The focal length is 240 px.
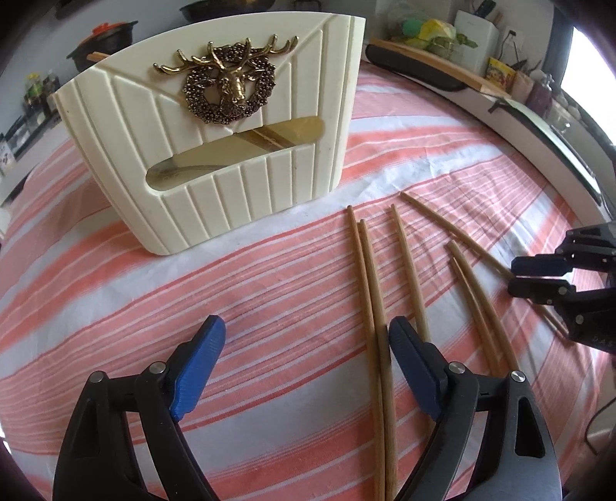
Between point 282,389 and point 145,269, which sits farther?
point 145,269

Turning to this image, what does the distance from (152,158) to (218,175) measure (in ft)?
0.119

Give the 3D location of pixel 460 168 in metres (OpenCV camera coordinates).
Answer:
(0.167, -0.094, 0.206)

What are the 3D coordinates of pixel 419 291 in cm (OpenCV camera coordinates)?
(6.7, 2.2, 12.9)

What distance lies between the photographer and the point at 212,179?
0.367 ft

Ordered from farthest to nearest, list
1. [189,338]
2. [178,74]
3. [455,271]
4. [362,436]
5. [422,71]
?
1. [422,71]
2. [455,271]
3. [189,338]
4. [362,436]
5. [178,74]

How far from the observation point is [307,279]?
134mm

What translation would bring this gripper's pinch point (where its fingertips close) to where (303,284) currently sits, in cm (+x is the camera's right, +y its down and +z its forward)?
(-0.1, -1.8, 0.2)

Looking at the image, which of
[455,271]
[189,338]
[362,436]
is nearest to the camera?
[362,436]

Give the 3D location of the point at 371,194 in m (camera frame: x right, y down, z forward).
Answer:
(0.050, -0.046, 0.173)

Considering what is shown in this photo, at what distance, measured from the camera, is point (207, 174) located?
10.8 centimetres

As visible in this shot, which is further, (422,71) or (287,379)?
(422,71)

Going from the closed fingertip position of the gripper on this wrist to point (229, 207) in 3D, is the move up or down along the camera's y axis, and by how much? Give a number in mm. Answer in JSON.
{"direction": "up", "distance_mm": 62}

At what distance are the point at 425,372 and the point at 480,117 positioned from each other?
1.489ft

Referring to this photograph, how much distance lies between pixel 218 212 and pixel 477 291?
17.5 cm

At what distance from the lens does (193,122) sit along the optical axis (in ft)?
0.267

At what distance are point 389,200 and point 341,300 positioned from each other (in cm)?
9.0

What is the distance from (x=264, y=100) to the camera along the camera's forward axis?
0.088m

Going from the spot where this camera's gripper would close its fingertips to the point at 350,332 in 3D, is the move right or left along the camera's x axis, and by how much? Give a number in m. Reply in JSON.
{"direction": "right", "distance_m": 0.024}

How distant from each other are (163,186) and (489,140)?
0.434 m

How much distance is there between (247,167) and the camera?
0.116 metres

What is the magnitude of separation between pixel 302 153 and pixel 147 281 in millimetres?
124

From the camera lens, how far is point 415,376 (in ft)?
0.258

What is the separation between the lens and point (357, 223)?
0.157 m

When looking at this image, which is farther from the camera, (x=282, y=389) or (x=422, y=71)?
(x=422, y=71)

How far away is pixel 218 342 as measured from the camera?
10.4 centimetres

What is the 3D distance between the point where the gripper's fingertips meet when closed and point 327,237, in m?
0.051
